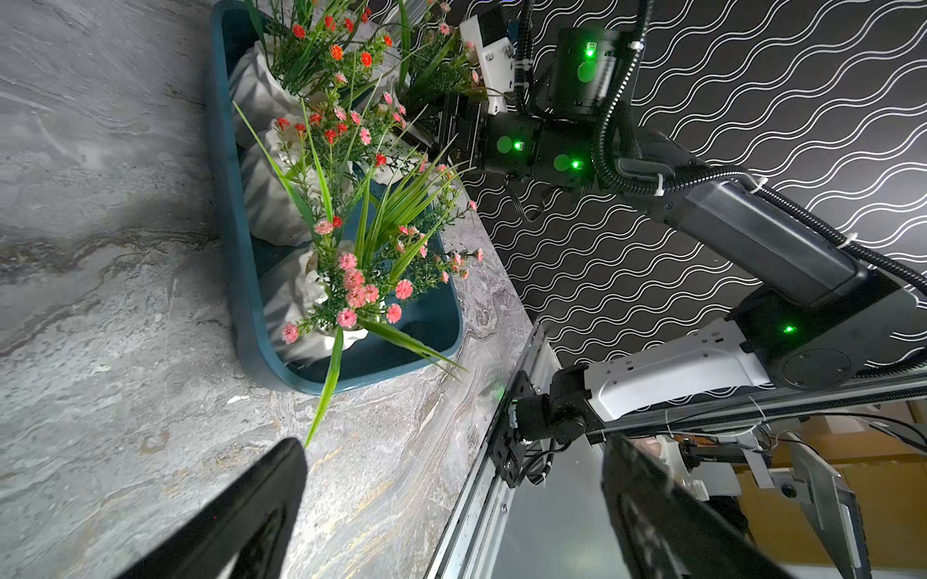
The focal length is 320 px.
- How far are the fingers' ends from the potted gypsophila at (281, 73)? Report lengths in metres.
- 0.343 m
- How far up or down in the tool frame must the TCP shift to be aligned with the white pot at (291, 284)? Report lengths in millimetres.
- down by 28 mm
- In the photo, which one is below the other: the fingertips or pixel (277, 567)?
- pixel (277, 567)
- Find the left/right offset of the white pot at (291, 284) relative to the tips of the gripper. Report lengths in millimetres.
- left by 124 mm
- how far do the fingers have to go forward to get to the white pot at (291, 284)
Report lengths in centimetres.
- 15.2 cm
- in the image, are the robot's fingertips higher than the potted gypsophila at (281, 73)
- no
